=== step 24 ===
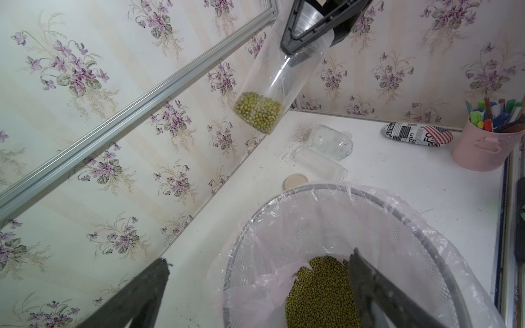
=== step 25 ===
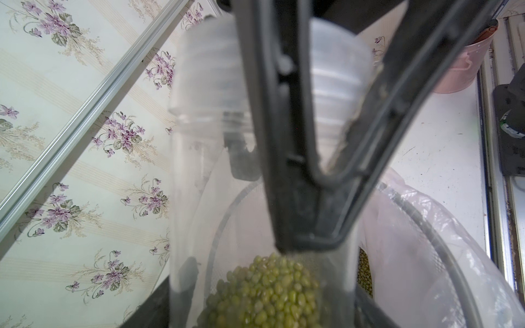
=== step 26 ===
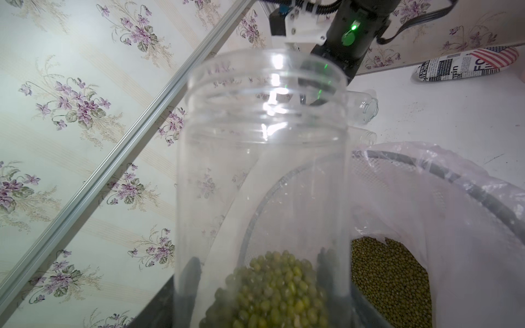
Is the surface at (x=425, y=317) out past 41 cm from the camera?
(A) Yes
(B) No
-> (B)
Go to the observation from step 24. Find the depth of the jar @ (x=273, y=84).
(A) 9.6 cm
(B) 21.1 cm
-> (B)
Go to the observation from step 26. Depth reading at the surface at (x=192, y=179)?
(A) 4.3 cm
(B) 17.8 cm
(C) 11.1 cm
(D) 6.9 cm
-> (C)
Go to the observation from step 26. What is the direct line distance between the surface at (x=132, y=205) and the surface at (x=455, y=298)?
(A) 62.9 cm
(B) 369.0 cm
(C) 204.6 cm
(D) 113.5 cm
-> (A)
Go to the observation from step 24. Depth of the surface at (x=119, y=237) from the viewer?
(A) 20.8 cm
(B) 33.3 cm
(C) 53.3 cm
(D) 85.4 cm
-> (C)
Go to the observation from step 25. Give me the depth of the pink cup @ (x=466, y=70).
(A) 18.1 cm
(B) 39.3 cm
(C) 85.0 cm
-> (B)
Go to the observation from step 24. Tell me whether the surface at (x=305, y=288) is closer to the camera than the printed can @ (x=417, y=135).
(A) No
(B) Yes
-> (B)
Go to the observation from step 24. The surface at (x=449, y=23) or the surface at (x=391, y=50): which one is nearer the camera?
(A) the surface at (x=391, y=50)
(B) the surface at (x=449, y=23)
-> (B)
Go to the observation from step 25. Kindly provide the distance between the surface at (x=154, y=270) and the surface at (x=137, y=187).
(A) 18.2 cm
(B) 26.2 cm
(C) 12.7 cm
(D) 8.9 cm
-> (B)
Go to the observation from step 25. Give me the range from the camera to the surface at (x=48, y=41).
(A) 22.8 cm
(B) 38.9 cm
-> (B)
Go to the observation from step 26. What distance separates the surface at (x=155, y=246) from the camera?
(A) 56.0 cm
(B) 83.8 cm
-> (A)
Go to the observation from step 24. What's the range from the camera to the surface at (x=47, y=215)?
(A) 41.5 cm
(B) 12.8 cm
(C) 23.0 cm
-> (A)
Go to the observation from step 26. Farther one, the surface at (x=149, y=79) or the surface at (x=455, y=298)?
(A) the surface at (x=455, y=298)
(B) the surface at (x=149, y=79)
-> (B)
